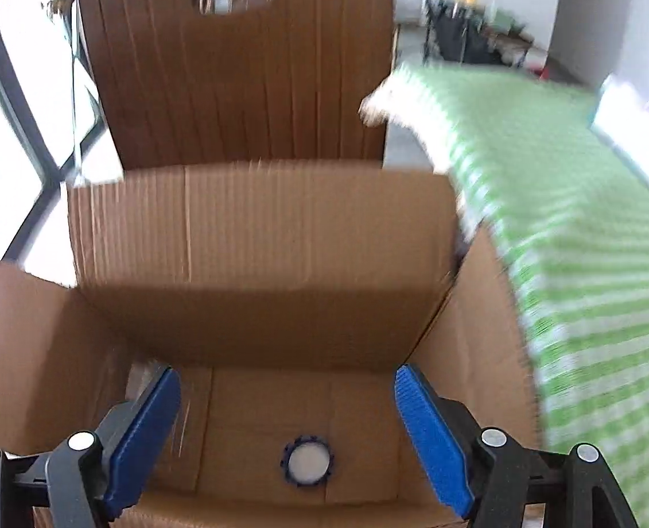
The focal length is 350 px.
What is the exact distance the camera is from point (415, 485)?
0.270 meters

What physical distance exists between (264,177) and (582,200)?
0.711ft

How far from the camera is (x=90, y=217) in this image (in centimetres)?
23.1

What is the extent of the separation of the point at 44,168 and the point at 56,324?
1613mm

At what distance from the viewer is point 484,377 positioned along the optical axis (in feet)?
0.556

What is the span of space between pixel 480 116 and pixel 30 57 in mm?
1915

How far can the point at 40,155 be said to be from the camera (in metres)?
1.211

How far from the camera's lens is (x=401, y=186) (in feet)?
0.749

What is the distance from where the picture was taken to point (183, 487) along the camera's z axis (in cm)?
30.5

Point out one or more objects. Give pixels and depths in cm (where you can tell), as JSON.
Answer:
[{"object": "cardboard box", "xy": [257, 262], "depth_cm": 23.8}, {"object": "green checked cloth", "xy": [636, 297]}, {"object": "small blue cap", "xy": [307, 465], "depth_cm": 32.2}, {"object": "brown chair", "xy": [246, 61], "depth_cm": 37.3}]

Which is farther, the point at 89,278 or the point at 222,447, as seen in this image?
the point at 222,447

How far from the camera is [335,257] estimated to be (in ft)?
0.779

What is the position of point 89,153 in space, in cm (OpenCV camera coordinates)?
(-130.5, -64.2, 160.6)

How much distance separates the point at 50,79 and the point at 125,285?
1843mm

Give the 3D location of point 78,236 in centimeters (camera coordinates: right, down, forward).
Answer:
(-19.5, -2.3, 23.3)

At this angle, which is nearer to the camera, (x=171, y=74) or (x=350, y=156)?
(x=171, y=74)

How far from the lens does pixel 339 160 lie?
468mm

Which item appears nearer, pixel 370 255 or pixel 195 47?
pixel 370 255
